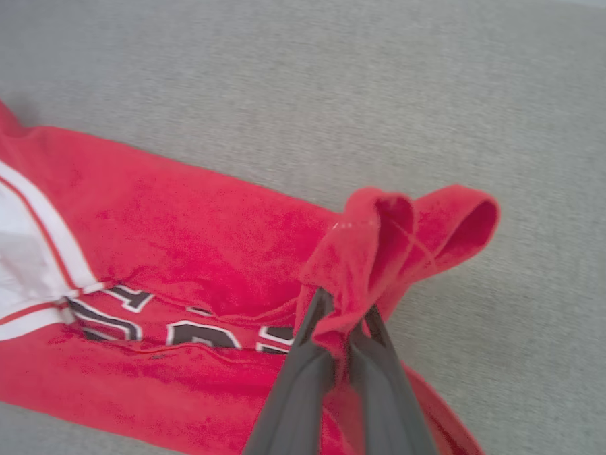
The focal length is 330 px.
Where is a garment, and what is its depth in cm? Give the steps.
Position in the image: (118, 272)
Edge pixels: (153, 443), (210, 171)
Size in the image = sqrt((210 - 153)^2 + (443 - 171)^2) = 278 px
True size: about 15.5 cm
Distance = focal length * true size / size in the image = 330 * 15.5 / 278 = 18.4 cm
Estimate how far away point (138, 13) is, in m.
0.274
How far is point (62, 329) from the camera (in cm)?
18.7
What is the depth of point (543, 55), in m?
0.241
